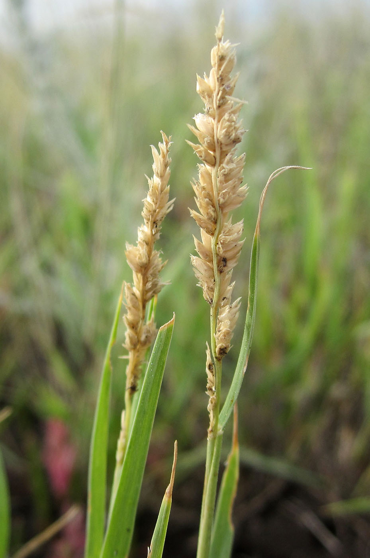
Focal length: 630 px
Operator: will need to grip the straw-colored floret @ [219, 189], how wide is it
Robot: 0.010 m, roughly.
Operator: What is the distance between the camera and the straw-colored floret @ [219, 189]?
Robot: Close to 0.122 m.
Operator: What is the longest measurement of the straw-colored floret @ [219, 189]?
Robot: It's 0.067 m long.
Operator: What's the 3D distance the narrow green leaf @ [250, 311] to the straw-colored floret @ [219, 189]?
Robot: My estimate is 0.028 m.
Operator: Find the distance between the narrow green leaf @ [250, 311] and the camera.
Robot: Somewhere near 0.134 m.
